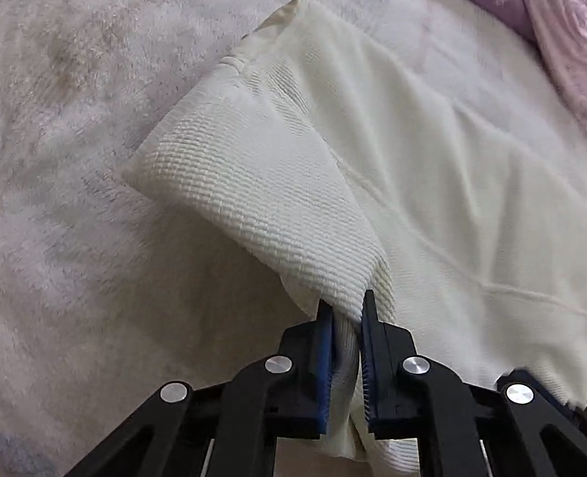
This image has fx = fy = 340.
Q1. closest to cam between pixel (522,338) and pixel (561,28)?
A1. Between pixel (522,338) and pixel (561,28), the one more in the foreground is pixel (522,338).

Q2. Depth estimate for pixel (98,75), please. Give it in inches.
A2. From where the picture was taken, pixel (98,75) is about 8.8 inches away.

Q3. Estimate the true distance between pixel (522,338) and pixel (145,226). Give it in inches.
A3. Straight-line distance, pixel (522,338) to pixel (145,226): 11.3 inches.

Q4. Depth to pixel (232,281), please. Give it in inches.
A4. The scene depth at pixel (232,281) is 8.4 inches.

Q5. Which is the more faraway one, pixel (117,250) or pixel (550,118)?
A5. Of pixel (117,250) and pixel (550,118), the more distant from the viewpoint is pixel (550,118).

